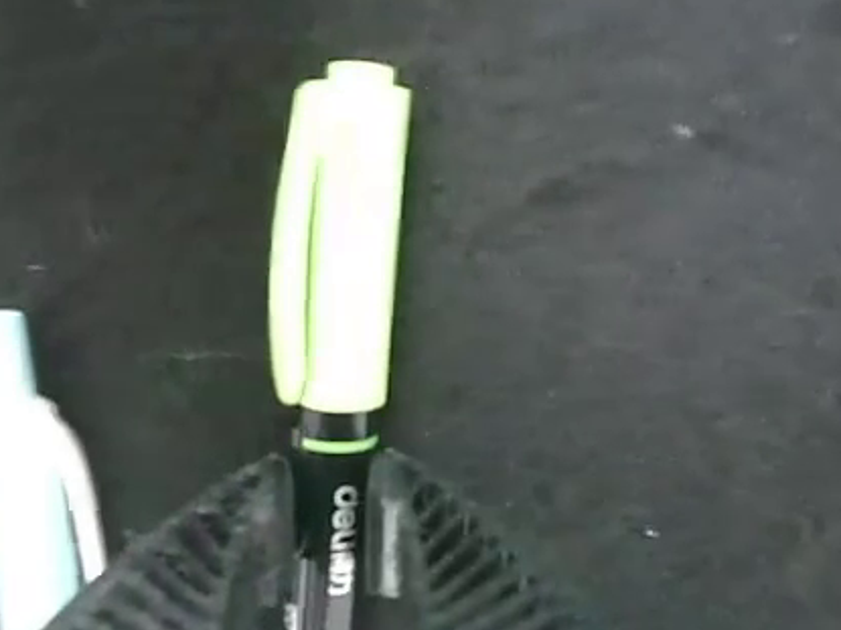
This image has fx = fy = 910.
Prompt: What is the real-world size of the green cap at column 345, row 146 at its longest (centimetres)? A rough figure will do. Write numbers in words.
Response: Four centimetres.

Prompt: i need the depth for the marker at column 39, row 521
(in centimetres) A rough figure will do. Write numbers in words.
Response: Twelve centimetres.

Prompt: Range to the green cap at column 345, row 146 (centimetres)? A rough figure will do. Write numbers in words.
Response: Eleven centimetres.

Prompt: Tell me how far into the scene the green pen at column 337, row 223 sits, measured from the camera. (in centimetres) A rough figure will do. Write numbers in words.
Response: Twelve centimetres.

